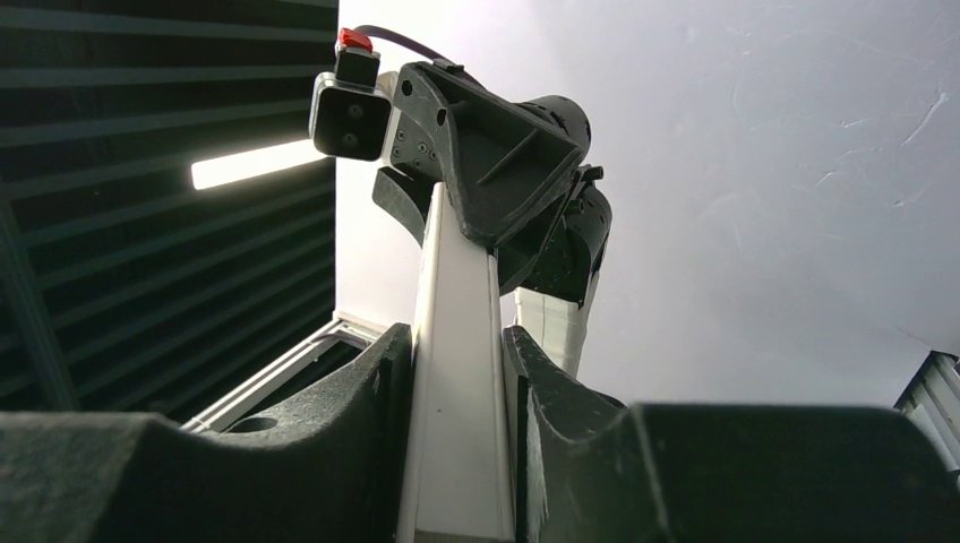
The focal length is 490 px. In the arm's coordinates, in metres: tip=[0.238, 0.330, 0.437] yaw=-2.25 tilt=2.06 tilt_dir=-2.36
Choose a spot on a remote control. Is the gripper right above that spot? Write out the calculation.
Remote control: at (459, 373)
Where the gripper would land: (462, 337)
Offset right in the image ~ -0.016 m
Offset up in the image ~ -0.006 m
Image right, in the arm's axes = (cos(yaw), sin(yaw)) = (cos(-2.25), sin(-2.25)) = (-0.628, -0.778)
Image up, in the arm's axes = (-sin(yaw), cos(yaw)) = (0.778, -0.628)
Move = offset right * image right + offset up * image up = -0.016 * (-0.628, -0.778) + (-0.006) * (0.778, -0.628) = (0.005, 0.016) m
Target = tip + move = (0.238, 0.330) + (0.005, 0.016) = (0.243, 0.346) m
Length of the move = sqrt(0.005**2 + 0.016**2) = 0.017 m
Lined up (within 0.02 m)? 0.017 < 0.02, so yes
